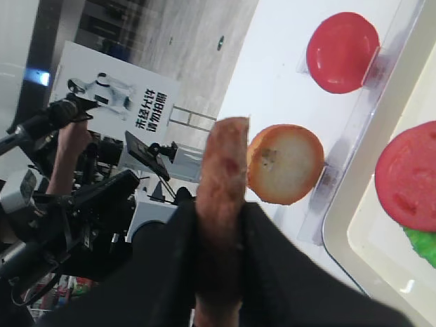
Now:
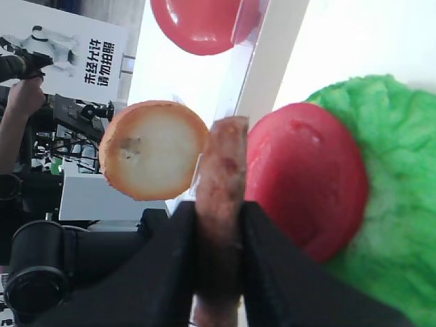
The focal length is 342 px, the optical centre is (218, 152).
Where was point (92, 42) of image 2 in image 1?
[147, 91]
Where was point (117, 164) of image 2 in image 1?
[257, 168]
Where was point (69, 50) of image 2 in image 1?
[127, 97]
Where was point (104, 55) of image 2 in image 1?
[156, 104]
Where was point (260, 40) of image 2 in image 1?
[390, 82]
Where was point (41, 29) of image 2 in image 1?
[105, 75]
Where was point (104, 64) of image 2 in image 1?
[155, 112]
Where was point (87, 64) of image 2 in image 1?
[140, 110]
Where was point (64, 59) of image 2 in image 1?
[120, 104]
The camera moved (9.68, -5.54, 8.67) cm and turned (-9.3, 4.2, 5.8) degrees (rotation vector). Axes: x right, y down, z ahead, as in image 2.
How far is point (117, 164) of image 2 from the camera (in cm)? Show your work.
Same point in image 1: (257, 168)
Lens distortion: small
With the camera's turn undone = (257, 168) rotated by (9.3, -4.2, -5.8) degrees = (231, 110)
Disparity in x = 231 − 117 = 114 px
Pixels from centre = 231 − 218 = 13 px
Depth = (focal length × move right − pixels from centre × move ahead) ÷ disparity = (342 × 9.68 − 13 × 8.67) ÷ 114 = (3310.56 − 112.71) ÷ 114 = 3197.85 ÷ 114 = 28.1 cm
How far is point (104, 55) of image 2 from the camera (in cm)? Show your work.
Same point in image 1: (156, 104)
Lens distortion: small
With the camera's turn undone = (156, 104) rotated by (9.3, -4.2, -5.8) degrees = (119, 53)
Disparity in x = 119 − 104 = 15 px
Pixels from centre = 119 − 218 = -99 px
Depth = (focal length × move right − pixels from centre × move ahead) ÷ disparity = (342 × 9.68 − (-99) × 8.67) ÷ 15 = (3310.56 − (-858.33)) ÷ 15 = 4168.89 ÷ 15 = 277.9 cm
